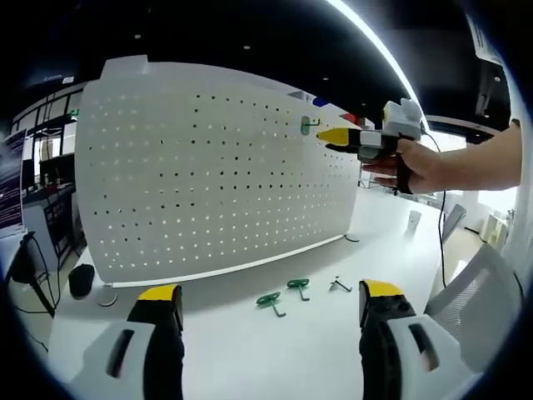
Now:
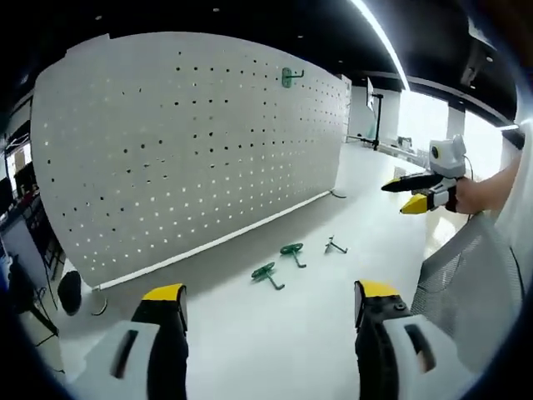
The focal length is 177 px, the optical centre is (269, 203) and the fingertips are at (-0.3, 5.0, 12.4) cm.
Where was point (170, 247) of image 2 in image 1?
[186, 266]
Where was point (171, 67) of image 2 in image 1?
[205, 108]
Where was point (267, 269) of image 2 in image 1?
[272, 298]
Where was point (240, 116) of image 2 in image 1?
[262, 159]
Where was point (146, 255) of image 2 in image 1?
[164, 268]
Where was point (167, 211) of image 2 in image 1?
[190, 233]
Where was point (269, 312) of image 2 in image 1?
[268, 335]
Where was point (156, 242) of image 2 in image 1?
[175, 258]
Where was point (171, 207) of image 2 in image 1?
[194, 231]
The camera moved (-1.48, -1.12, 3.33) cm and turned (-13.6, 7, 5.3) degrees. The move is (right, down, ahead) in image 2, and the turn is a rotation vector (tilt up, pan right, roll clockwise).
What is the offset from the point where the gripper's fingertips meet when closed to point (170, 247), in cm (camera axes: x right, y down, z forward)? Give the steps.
In image 1: (186, 266)
Lens distortion: too large to triangulate
Depth by eye ≈ 26.4 cm
Right of the camera ≈ -17.1 cm
Down from the camera ≈ 7.7 cm
Offset = (right, down, depth) - fingertips = (-17.1, 7.7, 26.4) - (-0.3, 5.0, 12.4) = (-16.8, 2.7, 14.0) cm
Between the fingers? no
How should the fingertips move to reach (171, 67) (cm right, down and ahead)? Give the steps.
In image 1: (205, 108)
Lens distortion: too large to triangulate
Depth by eye ≈ 15.4 cm
Right of the camera ≈ -13.0 cm
Down from the camera ≈ -18.2 cm
Offset = (right, down, depth) - fingertips = (-13.0, -18.2, 15.4) - (-0.3, 5.0, 12.4) = (-12.7, -23.2, 3.0) cm
Between the fingers? no
